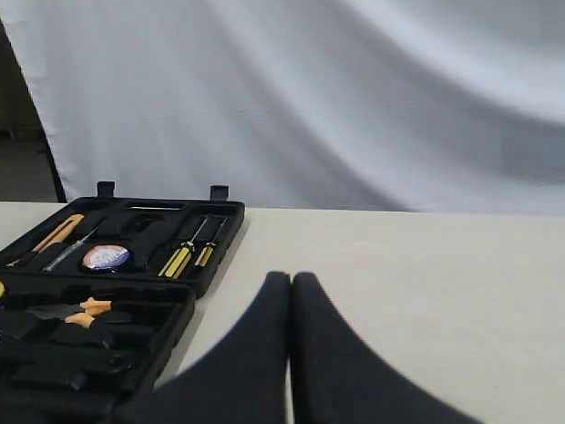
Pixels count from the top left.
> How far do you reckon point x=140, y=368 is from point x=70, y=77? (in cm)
88.7cm
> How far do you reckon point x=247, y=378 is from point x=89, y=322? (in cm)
42.1cm
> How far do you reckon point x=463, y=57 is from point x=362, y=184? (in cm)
33.0cm
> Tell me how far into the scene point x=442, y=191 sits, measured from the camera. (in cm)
99.2cm
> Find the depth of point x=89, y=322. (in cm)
44.0cm
